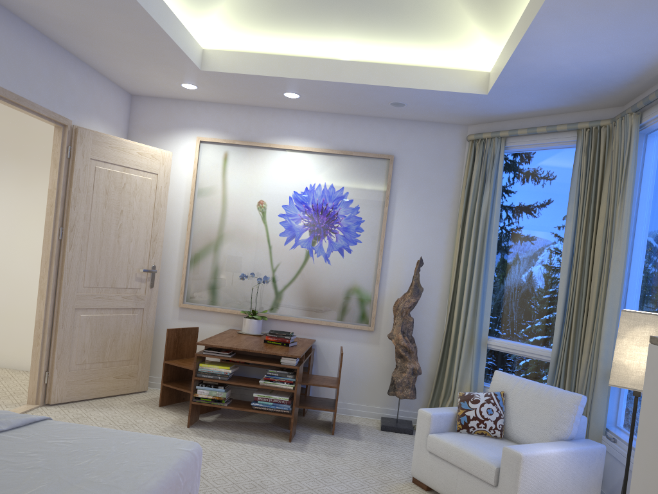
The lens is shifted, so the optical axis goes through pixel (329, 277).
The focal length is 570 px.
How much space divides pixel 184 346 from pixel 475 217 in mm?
2521

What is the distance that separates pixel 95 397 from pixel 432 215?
9.96 ft

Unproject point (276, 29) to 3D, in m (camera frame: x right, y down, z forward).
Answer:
(-0.36, -1.71, 3.92)

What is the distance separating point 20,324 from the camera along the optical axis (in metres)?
5.04

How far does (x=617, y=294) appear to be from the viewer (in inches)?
136

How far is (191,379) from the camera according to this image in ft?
15.2

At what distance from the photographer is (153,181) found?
462 centimetres

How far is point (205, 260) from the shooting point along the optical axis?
16.0 feet

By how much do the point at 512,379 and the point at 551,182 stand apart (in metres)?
1.59

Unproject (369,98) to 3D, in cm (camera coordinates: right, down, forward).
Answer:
(30, -133, 421)

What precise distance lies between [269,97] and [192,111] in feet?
2.60

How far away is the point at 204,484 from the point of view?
307 cm

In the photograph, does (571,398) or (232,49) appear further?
(232,49)

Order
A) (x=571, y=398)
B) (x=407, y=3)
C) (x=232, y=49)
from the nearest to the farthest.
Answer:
(x=571, y=398)
(x=407, y=3)
(x=232, y=49)

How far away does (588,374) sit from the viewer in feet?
12.0

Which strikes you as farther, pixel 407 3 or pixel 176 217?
pixel 176 217

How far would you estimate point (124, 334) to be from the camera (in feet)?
14.9

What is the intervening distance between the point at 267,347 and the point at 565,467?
2112 mm

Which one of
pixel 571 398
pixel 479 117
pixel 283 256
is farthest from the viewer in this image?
pixel 283 256

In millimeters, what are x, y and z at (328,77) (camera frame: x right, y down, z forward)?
(-7, -1379, 3925)

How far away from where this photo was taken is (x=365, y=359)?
4.77m

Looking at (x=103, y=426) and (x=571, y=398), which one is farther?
(x=103, y=426)

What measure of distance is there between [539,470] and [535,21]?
216 centimetres
